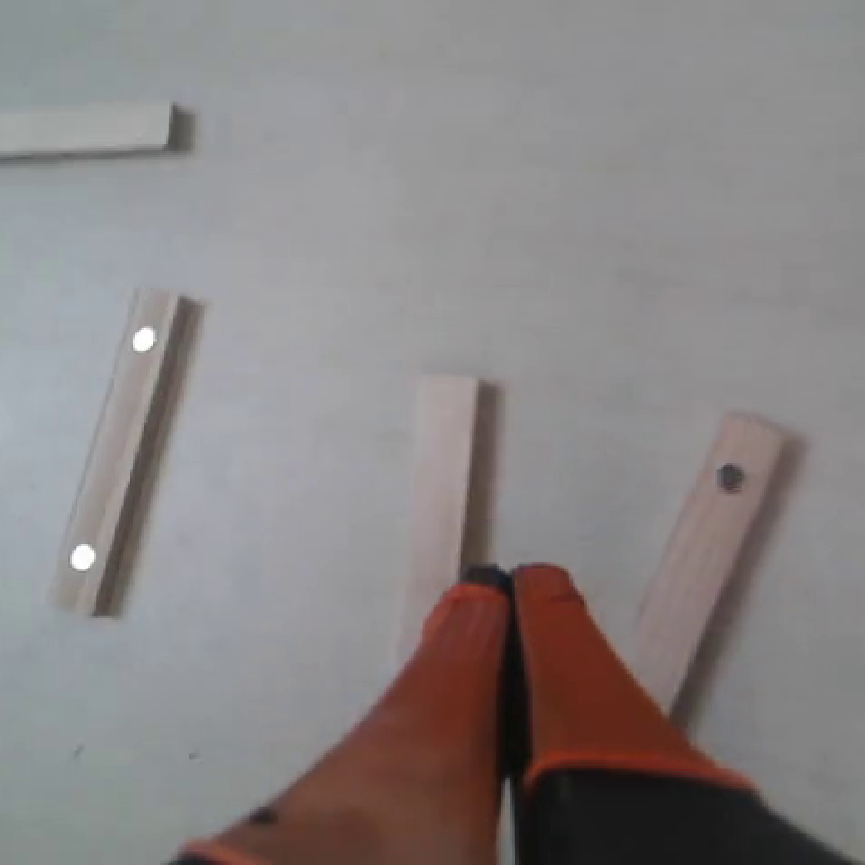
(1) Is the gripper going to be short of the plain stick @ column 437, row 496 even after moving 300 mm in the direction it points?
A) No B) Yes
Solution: A)
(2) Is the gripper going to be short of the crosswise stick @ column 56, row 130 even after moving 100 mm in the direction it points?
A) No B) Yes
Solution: B)
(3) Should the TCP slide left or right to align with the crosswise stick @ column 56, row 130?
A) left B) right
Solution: A)
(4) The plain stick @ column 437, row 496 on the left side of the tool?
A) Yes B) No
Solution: A)
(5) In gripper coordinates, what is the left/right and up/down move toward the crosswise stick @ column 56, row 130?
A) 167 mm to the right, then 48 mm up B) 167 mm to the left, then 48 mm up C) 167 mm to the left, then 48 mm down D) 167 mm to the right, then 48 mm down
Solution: B)
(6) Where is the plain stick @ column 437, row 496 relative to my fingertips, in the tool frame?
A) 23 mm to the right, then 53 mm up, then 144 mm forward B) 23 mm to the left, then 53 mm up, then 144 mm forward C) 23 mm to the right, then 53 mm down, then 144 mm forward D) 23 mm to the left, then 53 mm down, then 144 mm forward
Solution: D)
